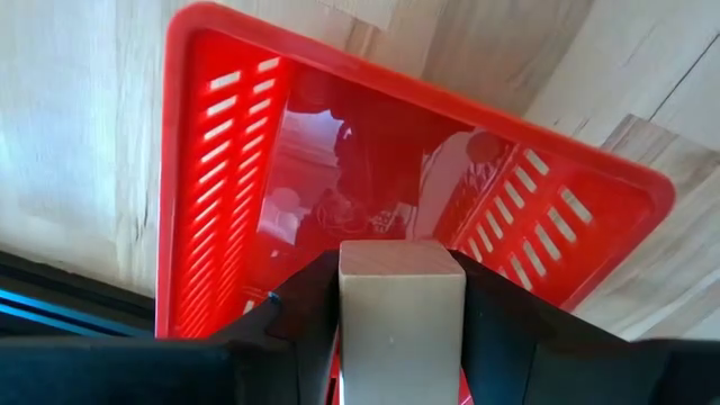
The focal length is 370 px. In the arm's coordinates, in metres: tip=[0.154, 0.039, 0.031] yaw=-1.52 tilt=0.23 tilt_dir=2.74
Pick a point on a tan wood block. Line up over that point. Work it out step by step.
Tan wood block: pixel (402, 309)
Going straight down, the gripper lands at: (396, 269)
Offset right in the picture ~ 0.001 m
Offset up in the picture ~ 0.009 m (measured parallel to the ground, though from here the point appears below the landing spot)
Picture right, in the arm's axes = (cos(yaw), sin(yaw)) = (cos(-1.52), sin(-1.52)) = (0.051, -0.999)
Picture up, in the arm's axes = (-sin(yaw), cos(yaw)) = (0.999, 0.051)
Move = offset right * picture right + offset up * picture up = 0.001 * (0.051, -0.999) + 0.009 * (0.999, 0.051) = (0.009, -0.001) m
Target = tip + move = (0.154, 0.039) + (0.009, -0.001) = (0.163, 0.038) m
Length of the move = sqrt(0.009**2 + (-0.001)**2) = 0.009 m
Already lined up (within 0.02 m)? 0.009 < 0.02, so yes
